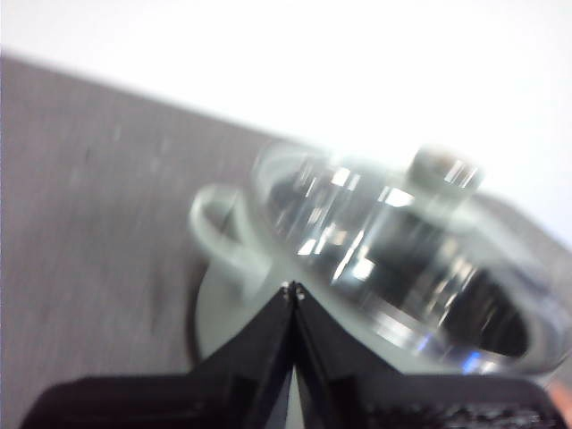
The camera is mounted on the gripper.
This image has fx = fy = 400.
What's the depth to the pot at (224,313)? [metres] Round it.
0.26 metres
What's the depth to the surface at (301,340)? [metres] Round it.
0.10 metres
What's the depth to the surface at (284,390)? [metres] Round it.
0.11 metres
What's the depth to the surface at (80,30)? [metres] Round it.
0.65 metres
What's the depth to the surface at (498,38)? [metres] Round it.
0.84 metres
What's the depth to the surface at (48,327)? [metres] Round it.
0.27 metres
